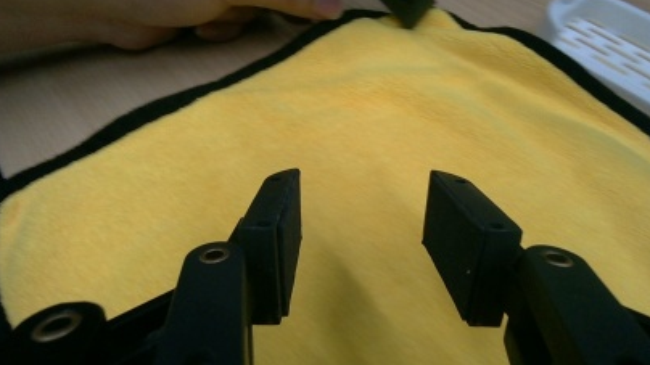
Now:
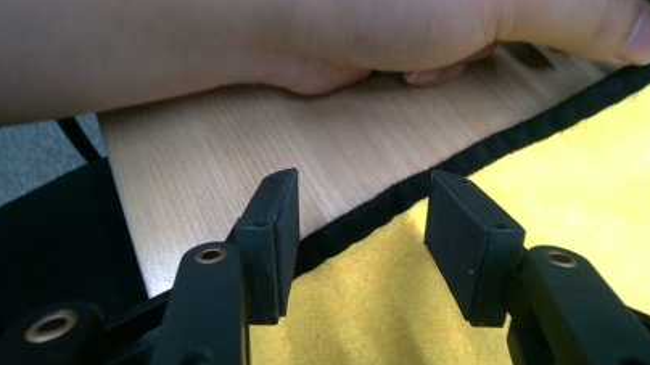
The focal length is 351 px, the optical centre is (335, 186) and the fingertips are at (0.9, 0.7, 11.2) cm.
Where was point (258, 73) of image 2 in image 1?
[80, 31]
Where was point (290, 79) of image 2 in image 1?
[107, 36]
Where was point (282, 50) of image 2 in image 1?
[90, 14]
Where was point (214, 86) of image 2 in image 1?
[50, 46]
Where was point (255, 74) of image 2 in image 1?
[78, 32]
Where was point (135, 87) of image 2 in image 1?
out of view
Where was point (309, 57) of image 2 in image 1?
[113, 19]
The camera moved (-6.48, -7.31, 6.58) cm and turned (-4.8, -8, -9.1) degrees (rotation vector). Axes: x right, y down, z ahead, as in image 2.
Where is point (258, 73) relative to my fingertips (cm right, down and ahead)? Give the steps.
Same point in image 1: (80, 31)
Lens distortion: small
Without the rotation = (80, 31) rotated by (4.8, 8, 9.1) degrees = (167, -25)
Disparity in y = -25 − 73 = -98 px
Pixels from centre = -25 − 186 = -211 px
Depth = (focal length × move down − pixels from centre × move ahead) ÷ disparity = (351 × (-7.31) − (-211) × 6.58) ÷ (-98) = (-2565.81 − (-1388.38)) ÷ (-98) = -1177.43 ÷ (-98) = 12.0 cm
Right of the camera = (x − centre x) × depth ÷ focal length = (258 − 335) × 12.0 ÷ 351 = -2.6 cm
Down from the camera = (y − centre y) × depth ÷ focal length = (73 − 186) × 12.0 ÷ 351 = -3.9 cm
From the fingertips = (right, down, depth) − fingertips = (-2.6, -3.9, 12.0) − (0.9, 0.7, 11.2) = (-3.5, -4.6, 0.8) cm
Would the fingertips close on that exact spot? no
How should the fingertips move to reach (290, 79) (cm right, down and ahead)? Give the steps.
Same point in image 1: (107, 36)
Lens distortion: small
Without the rotation = (107, 36) rotated by (4.8, 8, 9.1) degrees = (190, -18)
Disparity in x = 190 − 290 = -100 px
Pixels from centre = 190 − 335 = -145 px
Depth = (focal length × move right − pixels from centre × move ahead) ÷ disparity = (351 × (-6.48) − (-145) × 6.58) ÷ (-100) = (-2274.48 − (-954.1)) ÷ (-100) = -1320.38 ÷ (-100) = 13.2 cm
Right of the camera = (x − centre x) × depth ÷ focal length = (290 − 335) × 13.2 ÷ 351 = -1.7 cm
Down from the camera = (y − centre y) × depth ÷ focal length = (79 − 186) × 13.2 ÷ 351 = -4.0 cm
From the fingertips = (right, down, depth) − fingertips = (-1.7, -4.0, 13.2) − (0.9, 0.7, 11.2) = (-2.6, -4.7, 2.0) cm
Would the fingertips close on that exact spot? no
